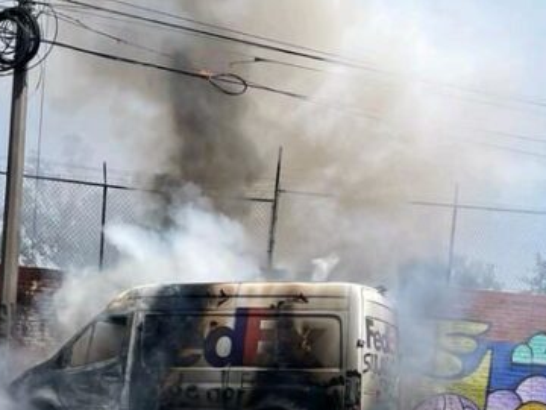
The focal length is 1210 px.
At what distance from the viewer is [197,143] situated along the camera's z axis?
70.1 ft

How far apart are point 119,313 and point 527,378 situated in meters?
7.56

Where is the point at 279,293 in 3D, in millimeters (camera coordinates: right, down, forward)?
(74, 985, 13606)

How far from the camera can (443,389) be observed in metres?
18.5

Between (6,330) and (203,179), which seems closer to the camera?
(6,330)

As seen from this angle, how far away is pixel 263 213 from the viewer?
19.2 meters

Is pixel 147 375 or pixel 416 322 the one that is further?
pixel 416 322

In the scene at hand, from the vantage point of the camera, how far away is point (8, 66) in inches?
632

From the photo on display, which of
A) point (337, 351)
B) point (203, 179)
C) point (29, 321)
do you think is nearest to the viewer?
point (337, 351)

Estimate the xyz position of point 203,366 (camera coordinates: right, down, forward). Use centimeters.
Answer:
(-78, 181, 1376)

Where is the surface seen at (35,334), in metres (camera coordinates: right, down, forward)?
(-3.34, 1.82, 17.11)

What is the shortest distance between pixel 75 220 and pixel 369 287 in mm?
6272

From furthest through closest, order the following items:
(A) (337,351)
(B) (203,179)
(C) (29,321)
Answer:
(B) (203,179) > (C) (29,321) > (A) (337,351)

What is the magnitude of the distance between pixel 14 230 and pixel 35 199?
3.40m

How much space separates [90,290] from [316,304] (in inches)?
195

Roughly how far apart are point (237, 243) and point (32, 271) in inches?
121

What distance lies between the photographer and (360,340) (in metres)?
13.3

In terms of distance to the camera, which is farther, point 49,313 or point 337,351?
point 49,313

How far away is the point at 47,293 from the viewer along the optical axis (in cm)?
1730

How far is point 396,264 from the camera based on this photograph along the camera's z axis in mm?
18822

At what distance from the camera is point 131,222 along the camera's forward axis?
17980mm

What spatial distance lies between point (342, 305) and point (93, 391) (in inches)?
120

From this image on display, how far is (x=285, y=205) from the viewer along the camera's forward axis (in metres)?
19.8
